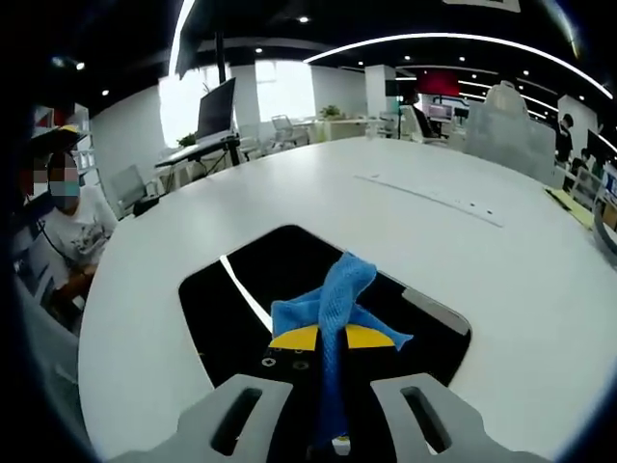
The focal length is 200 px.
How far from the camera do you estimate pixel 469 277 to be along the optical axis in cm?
15.4

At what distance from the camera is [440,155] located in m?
0.593

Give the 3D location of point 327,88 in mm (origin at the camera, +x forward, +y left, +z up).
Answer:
(4759, -173, 4311)

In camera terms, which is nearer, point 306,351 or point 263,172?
point 306,351

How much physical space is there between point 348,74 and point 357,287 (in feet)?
23.234

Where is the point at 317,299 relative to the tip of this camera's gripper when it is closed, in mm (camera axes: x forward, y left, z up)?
(17, 14, 10)

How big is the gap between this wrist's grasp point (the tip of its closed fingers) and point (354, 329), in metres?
0.033

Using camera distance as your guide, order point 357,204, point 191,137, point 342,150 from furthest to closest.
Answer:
point 191,137 → point 342,150 → point 357,204

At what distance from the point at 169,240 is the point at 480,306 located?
40.9cm

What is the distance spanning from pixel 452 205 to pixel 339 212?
0.182 m

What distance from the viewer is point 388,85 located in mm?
2858

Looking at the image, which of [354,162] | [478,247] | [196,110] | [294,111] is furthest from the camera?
[294,111]

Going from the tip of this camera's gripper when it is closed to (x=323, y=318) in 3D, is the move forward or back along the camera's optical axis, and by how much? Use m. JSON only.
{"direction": "back", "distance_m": 0.021}

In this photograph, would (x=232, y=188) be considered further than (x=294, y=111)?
No

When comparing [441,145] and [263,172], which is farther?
[441,145]

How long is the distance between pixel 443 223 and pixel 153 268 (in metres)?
0.398

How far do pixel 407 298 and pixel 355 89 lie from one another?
7.071 metres

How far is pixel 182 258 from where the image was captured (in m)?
0.221

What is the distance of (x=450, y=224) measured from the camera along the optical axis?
0.760 feet

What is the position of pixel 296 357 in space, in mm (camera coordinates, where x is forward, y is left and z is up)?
(73, 10, -49)

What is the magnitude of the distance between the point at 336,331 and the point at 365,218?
0.184m

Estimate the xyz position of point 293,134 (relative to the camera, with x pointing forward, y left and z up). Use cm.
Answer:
(389.8, 58.7, 216.7)

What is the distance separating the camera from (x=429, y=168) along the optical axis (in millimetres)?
449

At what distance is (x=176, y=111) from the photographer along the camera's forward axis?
277.3 cm

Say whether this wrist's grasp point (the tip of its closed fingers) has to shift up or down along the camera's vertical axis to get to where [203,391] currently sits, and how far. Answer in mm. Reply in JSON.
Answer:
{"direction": "down", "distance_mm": 50}

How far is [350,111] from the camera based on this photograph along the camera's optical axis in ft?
17.993

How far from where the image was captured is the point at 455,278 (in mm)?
157
